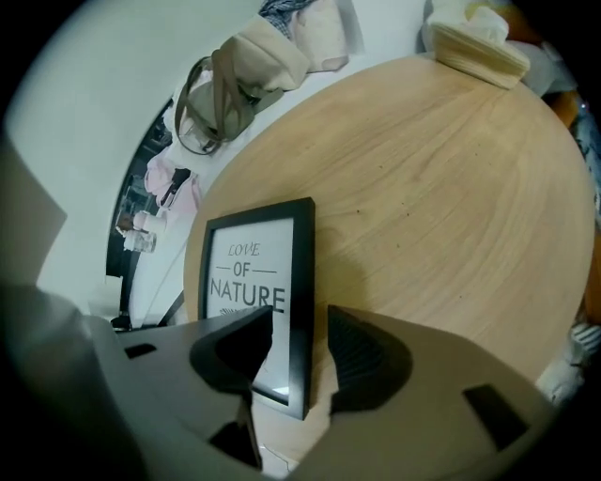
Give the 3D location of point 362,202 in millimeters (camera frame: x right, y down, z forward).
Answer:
(51, -30, 111)

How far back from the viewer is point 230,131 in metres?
0.316

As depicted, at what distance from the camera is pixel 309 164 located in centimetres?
14.0

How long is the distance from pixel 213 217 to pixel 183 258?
628mm

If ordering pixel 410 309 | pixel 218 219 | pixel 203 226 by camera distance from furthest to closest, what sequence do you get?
pixel 203 226
pixel 218 219
pixel 410 309

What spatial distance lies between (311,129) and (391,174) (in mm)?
115

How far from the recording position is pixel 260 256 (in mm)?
133

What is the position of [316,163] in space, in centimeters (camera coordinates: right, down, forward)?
(1.7, -7.8, 13.7)

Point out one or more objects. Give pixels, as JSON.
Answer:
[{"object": "light wooden box", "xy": [474, 48]}]

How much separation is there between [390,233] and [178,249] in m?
0.776

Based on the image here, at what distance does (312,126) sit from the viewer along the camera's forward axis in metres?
0.153

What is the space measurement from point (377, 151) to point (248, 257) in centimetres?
16.5

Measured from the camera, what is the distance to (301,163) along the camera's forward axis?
0.475 ft

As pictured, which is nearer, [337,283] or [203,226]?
[337,283]

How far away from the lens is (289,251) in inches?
4.78

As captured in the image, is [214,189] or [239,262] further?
[214,189]

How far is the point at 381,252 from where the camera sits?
0.318 ft

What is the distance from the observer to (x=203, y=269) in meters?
0.162
